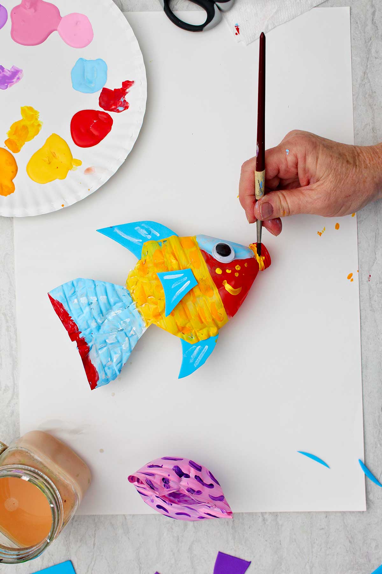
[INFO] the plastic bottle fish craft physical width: 145 millimeters
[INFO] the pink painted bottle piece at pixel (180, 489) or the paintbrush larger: the paintbrush
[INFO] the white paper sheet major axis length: 464 millimeters
